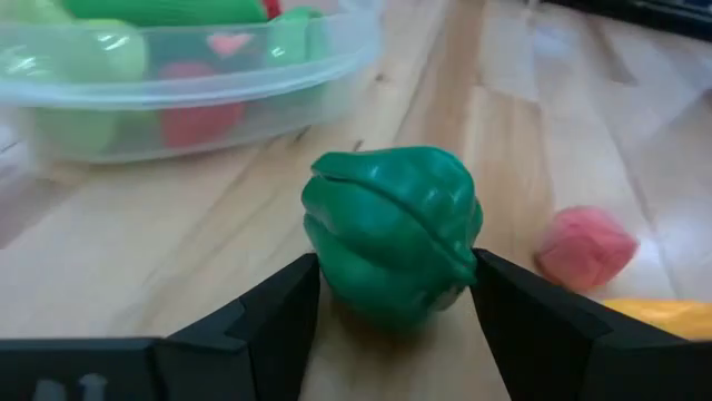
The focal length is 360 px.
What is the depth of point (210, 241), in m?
0.120
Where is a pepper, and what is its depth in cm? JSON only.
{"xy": [392, 233], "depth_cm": 8.4}
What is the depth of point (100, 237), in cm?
11.5
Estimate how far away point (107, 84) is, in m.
0.108
